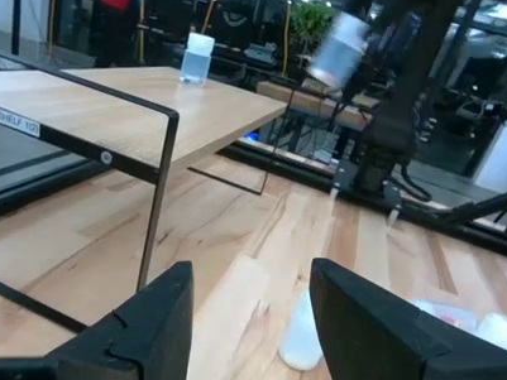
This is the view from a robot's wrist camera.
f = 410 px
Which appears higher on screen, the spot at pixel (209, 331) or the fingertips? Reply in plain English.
In the photo, the fingertips appear higher than the spot at pixel (209, 331).
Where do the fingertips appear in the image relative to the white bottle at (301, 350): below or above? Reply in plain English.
The fingertips appear above the white bottle at (301, 350) in the image.
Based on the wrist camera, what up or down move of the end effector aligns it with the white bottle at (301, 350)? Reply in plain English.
About 16.0 centimetres down.
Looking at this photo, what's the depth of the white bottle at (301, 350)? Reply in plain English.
It's 32.1 centimetres away.
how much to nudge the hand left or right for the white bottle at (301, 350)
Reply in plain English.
5.8 centimetres right or so.
